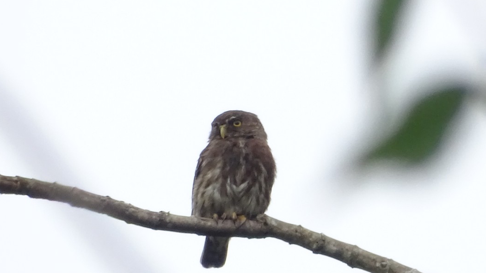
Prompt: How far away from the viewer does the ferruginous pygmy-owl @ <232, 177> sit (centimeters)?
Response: 102.8 cm

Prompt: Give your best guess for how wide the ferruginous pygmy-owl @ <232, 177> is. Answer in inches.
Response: 3.1 in

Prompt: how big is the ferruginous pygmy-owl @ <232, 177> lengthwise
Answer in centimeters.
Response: 16.0 cm

